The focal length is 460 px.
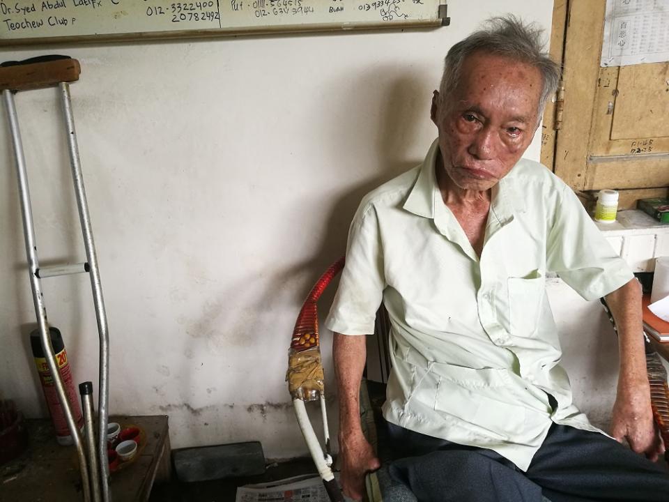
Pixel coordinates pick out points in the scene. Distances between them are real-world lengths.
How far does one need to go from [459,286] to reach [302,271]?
539mm

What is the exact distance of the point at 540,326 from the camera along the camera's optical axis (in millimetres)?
1232

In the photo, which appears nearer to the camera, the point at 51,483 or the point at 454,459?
the point at 454,459

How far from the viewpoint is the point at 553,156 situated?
1.37 m

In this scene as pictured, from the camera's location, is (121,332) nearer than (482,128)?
No

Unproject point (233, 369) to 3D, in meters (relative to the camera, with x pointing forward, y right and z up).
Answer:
(1.62, -0.36, -0.42)

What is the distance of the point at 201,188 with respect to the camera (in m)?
1.38

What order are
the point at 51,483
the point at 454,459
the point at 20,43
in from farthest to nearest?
1. the point at 51,483
2. the point at 20,43
3. the point at 454,459

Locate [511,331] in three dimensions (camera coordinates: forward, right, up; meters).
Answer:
(1.16, 0.45, -0.20)

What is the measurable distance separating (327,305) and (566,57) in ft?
3.32

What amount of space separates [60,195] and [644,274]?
1811 millimetres

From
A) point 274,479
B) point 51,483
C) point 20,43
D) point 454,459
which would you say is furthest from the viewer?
point 274,479

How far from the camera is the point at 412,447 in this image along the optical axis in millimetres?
1133

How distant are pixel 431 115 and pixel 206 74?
62 centimetres

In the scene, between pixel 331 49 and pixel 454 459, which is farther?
pixel 331 49

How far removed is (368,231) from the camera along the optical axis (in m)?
1.15

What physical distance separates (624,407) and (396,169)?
2.80 feet

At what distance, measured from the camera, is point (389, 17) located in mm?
1166

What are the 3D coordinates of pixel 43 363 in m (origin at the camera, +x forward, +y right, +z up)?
(1.48, -0.94, -0.36)

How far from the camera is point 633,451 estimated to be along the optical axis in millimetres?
1129

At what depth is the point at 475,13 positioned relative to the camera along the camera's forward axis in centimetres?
119

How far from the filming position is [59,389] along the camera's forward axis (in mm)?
1275

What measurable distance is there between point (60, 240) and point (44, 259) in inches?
3.6
